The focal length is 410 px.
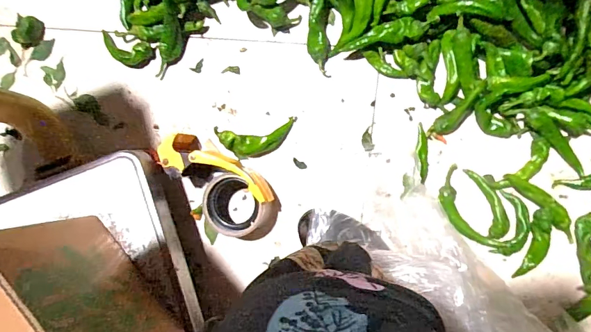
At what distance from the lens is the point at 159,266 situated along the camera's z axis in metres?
0.512

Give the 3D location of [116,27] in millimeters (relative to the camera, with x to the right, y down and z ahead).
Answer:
(-286, -221, 647)

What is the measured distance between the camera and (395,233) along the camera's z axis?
0.547 meters

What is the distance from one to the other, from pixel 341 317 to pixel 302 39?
0.484m

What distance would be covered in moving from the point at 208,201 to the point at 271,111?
15.8 centimetres

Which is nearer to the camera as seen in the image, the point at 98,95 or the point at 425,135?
the point at 425,135

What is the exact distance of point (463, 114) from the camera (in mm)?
531

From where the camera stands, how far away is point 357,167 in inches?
22.45

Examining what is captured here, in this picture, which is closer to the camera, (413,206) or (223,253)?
(413,206)

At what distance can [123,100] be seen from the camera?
2.132 feet

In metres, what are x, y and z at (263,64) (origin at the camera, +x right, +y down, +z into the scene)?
(-0.047, -0.151, 0.601)

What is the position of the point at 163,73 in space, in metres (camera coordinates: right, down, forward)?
(-0.206, -0.144, 0.631)

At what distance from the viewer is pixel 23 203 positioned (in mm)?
530

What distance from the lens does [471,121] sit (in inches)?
21.53

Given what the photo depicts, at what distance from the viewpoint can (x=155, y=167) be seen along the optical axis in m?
0.554

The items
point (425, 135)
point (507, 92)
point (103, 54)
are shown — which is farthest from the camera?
point (103, 54)

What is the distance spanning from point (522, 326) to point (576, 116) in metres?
0.268

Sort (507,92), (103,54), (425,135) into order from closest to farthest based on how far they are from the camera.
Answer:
(507,92) < (425,135) < (103,54)

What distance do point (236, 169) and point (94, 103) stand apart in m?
0.277

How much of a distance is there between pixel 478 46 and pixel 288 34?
0.846 feet

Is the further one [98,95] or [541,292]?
[98,95]

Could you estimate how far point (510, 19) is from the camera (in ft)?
1.633

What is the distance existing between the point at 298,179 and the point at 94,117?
0.333 m
